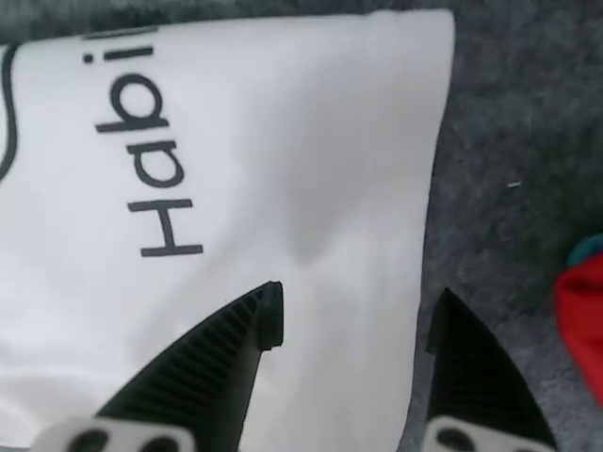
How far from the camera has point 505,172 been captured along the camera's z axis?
4.85 inches

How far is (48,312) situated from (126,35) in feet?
0.353

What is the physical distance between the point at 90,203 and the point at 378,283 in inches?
3.82

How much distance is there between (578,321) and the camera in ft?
0.392

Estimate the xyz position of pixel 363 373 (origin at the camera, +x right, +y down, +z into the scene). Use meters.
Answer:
(0.021, 0.057, 0.164)

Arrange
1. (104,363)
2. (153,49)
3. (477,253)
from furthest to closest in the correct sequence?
1. (104,363)
2. (477,253)
3. (153,49)

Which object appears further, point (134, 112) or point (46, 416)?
point (46, 416)

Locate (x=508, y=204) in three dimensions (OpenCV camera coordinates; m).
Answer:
(0.059, -0.006, 0.127)

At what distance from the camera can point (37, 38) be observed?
11.7cm

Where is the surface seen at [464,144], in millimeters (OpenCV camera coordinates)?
(44, -23, 120)

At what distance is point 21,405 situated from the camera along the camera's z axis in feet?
0.625

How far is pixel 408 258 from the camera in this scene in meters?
0.138

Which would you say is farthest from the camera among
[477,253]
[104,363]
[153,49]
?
[104,363]

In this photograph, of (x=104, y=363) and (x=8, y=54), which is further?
(x=104, y=363)

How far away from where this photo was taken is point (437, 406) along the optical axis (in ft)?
0.273

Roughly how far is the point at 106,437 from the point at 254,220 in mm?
75

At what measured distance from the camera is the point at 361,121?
0.388 feet

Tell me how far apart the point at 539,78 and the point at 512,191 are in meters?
0.032

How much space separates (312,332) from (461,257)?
6.0 cm

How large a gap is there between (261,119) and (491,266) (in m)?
0.085

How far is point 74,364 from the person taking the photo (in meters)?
0.173

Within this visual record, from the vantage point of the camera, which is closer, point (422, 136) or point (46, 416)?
point (422, 136)

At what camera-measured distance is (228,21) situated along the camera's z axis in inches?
4.33
